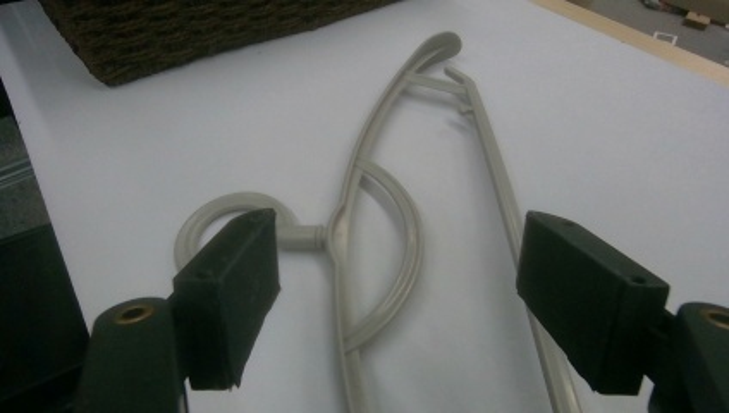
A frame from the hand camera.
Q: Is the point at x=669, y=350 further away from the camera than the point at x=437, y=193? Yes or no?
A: no
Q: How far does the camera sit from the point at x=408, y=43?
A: approximately 35cm
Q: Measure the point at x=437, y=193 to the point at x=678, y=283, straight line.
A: approximately 14cm
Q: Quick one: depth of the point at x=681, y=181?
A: approximately 25cm
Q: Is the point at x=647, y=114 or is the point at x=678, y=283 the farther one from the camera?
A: the point at x=647, y=114
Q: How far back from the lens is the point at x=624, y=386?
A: approximately 7cm
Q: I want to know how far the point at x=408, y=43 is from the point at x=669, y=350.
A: approximately 34cm
